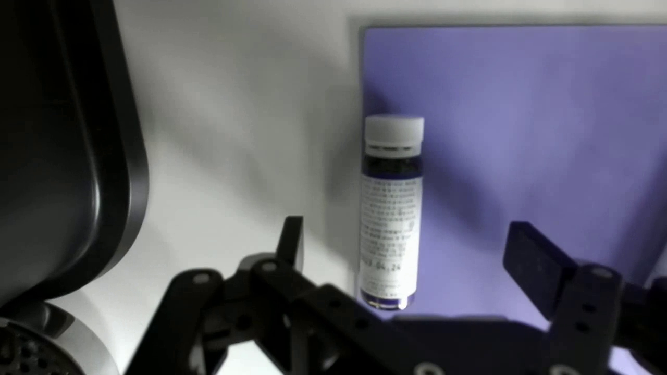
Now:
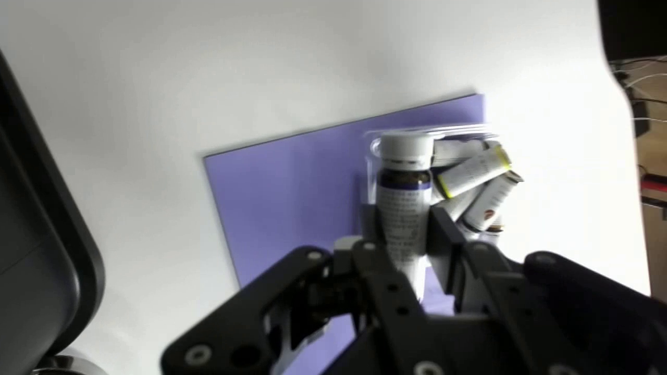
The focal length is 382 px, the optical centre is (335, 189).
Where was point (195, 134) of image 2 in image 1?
out of view
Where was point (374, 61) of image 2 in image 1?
out of view
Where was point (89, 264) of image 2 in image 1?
[123, 172]
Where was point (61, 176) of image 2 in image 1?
[112, 3]
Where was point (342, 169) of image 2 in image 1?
[642, 130]
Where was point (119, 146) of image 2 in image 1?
out of view
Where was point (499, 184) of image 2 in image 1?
out of view
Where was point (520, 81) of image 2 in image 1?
out of view
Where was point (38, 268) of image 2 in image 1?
[25, 150]
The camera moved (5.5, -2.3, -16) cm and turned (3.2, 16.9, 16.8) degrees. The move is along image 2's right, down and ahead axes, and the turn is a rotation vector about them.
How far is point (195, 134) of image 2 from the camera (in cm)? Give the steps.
Match in image 1: out of view, so can't triangulate
Estimated depth ~ 30.1 cm
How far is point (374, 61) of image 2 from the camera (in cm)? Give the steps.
Match in image 1: out of view, so can't triangulate
Estimated depth ~ 32.7 cm
